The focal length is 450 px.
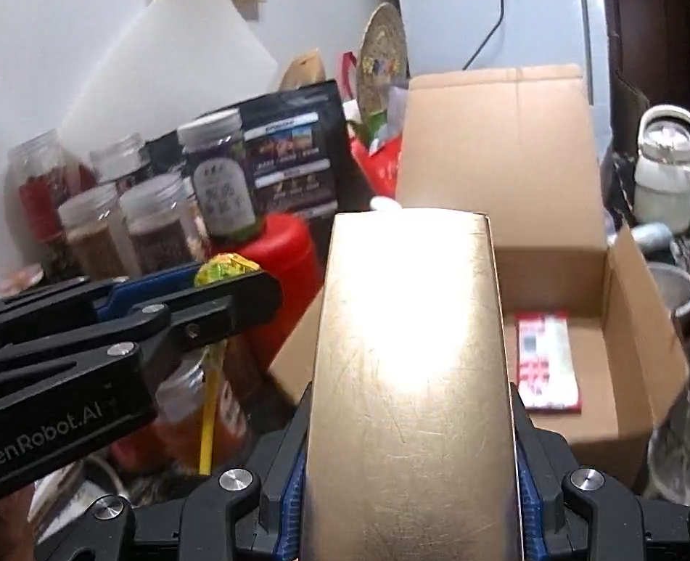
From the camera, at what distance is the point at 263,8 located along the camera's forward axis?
2.223ft

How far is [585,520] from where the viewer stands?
0.062 meters

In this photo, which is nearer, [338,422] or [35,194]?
[338,422]

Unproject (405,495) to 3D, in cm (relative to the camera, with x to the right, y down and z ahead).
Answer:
(1.0, 4.1, 7.8)

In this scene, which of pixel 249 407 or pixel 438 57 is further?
pixel 438 57

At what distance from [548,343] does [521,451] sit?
364 millimetres

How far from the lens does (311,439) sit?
87 mm

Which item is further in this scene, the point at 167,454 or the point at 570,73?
the point at 570,73

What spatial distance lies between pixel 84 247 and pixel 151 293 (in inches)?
9.56

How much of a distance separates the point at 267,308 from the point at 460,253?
0.074 m

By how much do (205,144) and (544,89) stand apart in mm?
394

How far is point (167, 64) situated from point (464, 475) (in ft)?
1.913

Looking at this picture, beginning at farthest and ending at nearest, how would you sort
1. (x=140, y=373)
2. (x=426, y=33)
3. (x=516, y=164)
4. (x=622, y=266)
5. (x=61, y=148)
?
(x=426, y=33) → (x=516, y=164) → (x=61, y=148) → (x=622, y=266) → (x=140, y=373)

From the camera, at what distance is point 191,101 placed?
1.774 ft

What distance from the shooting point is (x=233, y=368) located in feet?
1.369

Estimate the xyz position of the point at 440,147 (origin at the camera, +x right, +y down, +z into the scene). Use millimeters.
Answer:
(108, -155, 497)

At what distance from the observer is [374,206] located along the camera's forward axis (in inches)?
18.34

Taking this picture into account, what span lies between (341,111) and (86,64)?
31.5 cm

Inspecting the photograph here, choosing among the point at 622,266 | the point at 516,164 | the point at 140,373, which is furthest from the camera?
the point at 516,164

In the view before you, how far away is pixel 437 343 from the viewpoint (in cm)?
9.4

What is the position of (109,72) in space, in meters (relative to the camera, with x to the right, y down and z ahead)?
(-0.286, -0.237, 0.433)

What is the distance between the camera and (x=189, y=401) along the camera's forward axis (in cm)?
33.3

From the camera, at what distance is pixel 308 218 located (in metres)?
0.502
